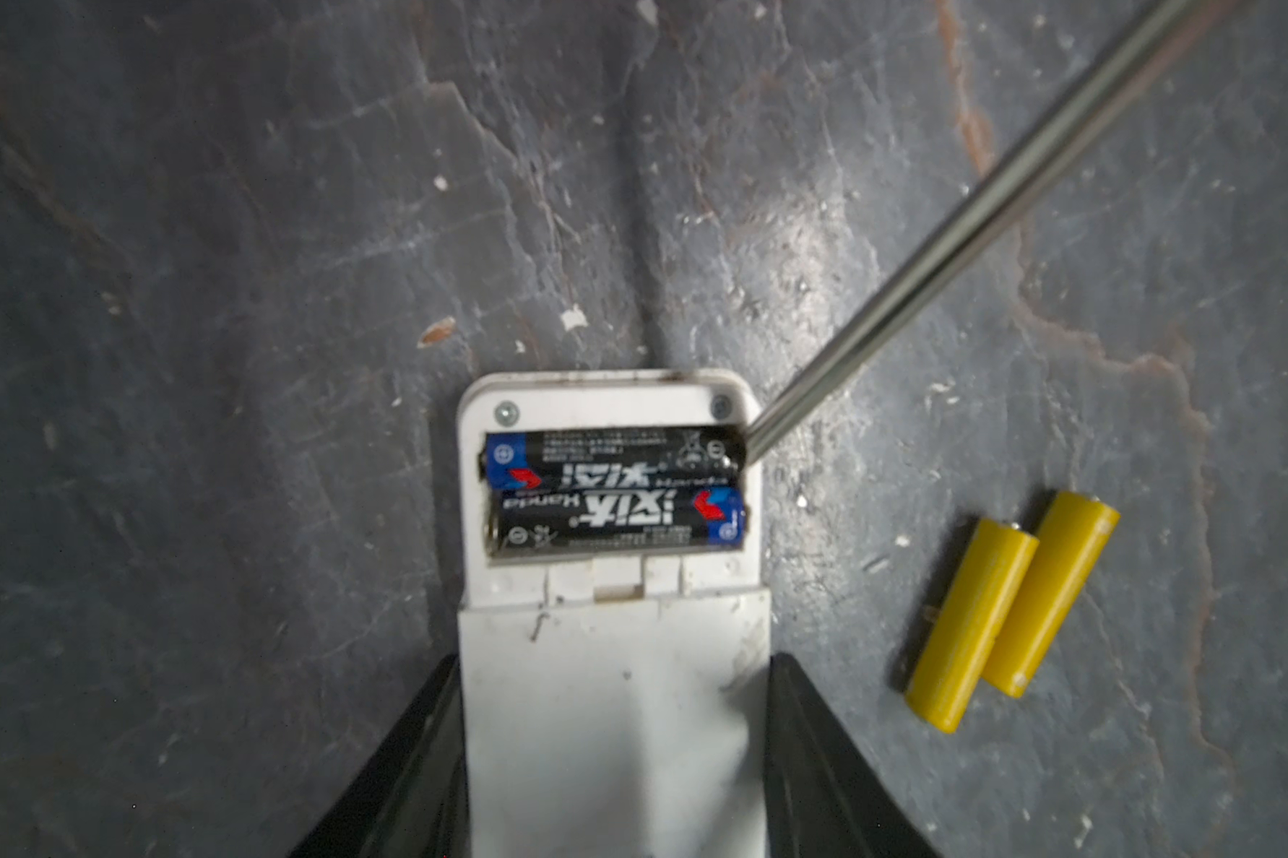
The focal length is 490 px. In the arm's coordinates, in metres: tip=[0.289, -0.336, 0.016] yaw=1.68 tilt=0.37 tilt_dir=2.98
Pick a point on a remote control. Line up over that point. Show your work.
Remote control: at (609, 741)
Where the gripper would land: (612, 691)
Error right in the picture ≈ -0.001 m
Error up in the picture ≈ -0.002 m
Picture right, in the arm's axes = (cos(yaw), sin(yaw)) = (cos(1.68), sin(1.68)) = (-0.109, 0.994)
Picture up, in the arm's axes = (-sin(yaw), cos(yaw)) = (-0.994, -0.109)
Move = error right × picture right + error up × picture up = -0.001 × (-0.109, 0.994) + (-0.002) × (-0.994, -0.109) = (0.002, -0.001) m
Target = tip + move = (0.289, -0.336) + (0.002, -0.001) = (0.291, -0.337) m
Length of the move = √(0.002² + (-0.001)²) = 0.002 m
Lined up before the move (within 0.02 m)? 0.002 < 0.02, so yes
